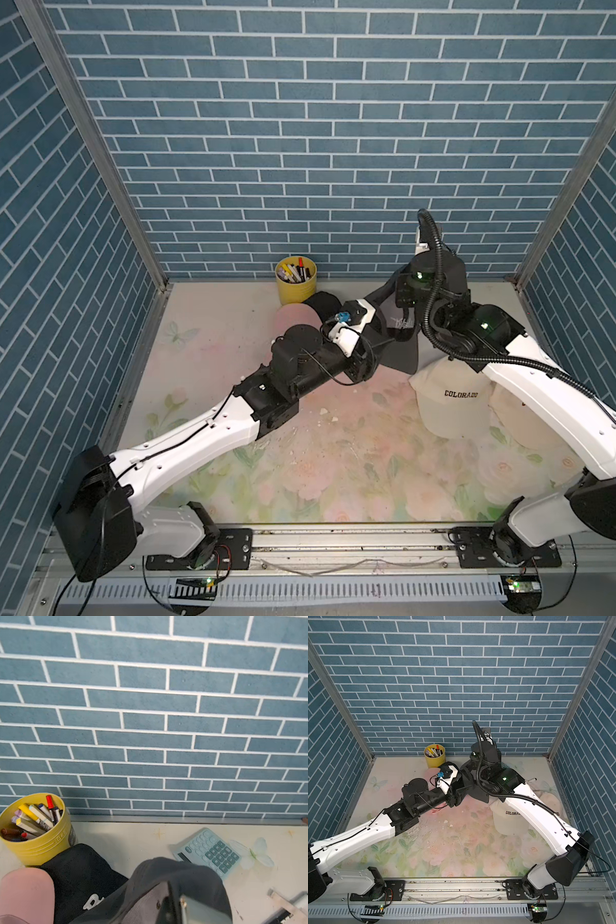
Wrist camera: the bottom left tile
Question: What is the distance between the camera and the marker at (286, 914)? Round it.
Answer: 0.42 m.

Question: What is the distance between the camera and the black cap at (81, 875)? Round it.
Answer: 0.40 m.

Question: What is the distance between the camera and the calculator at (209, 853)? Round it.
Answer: 0.51 m.

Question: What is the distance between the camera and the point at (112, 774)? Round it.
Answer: 0.56 m.

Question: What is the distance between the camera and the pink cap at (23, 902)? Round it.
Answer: 0.37 m.

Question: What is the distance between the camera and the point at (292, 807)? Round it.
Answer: 0.60 m.

